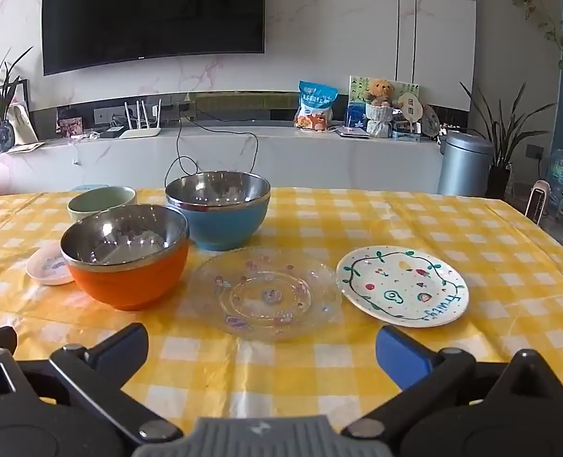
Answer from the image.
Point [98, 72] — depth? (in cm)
Roughly 159.6 centimetres.

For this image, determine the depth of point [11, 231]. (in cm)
Roughly 45.2 centimetres.

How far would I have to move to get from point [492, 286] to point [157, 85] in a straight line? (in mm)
Roughly 1773 millimetres.

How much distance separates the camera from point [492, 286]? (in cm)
Roughly 36.7 centimetres.

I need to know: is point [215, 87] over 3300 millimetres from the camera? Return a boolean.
False

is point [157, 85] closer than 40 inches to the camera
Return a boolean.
False

